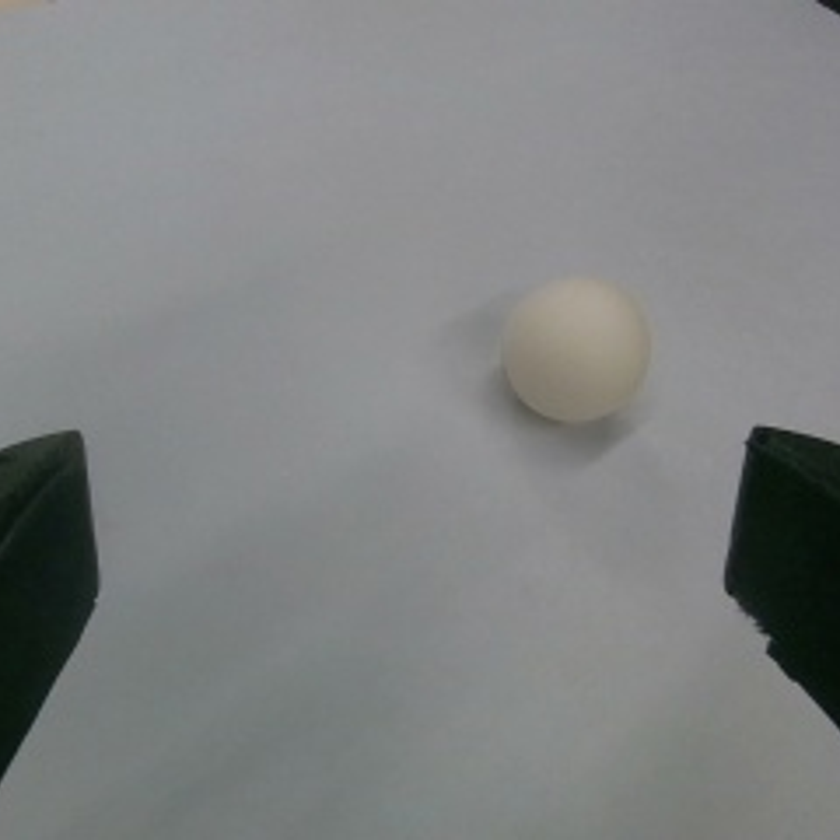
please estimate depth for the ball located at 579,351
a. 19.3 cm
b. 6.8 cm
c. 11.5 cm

a.

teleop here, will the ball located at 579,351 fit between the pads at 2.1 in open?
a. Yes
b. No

a.

